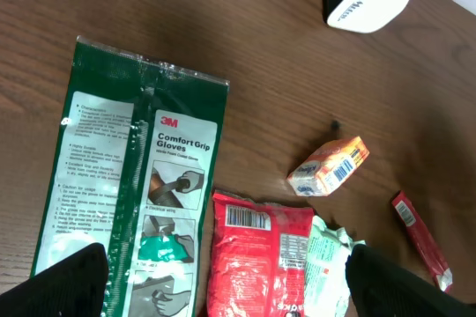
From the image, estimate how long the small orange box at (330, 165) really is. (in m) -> 0.086 m.
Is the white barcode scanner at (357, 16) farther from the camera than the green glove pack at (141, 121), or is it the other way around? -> The white barcode scanner.
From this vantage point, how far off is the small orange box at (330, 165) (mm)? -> 277 mm.
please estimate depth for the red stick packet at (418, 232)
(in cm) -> 36.8 cm.
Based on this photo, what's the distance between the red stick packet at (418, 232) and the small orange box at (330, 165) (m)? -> 0.196 m.
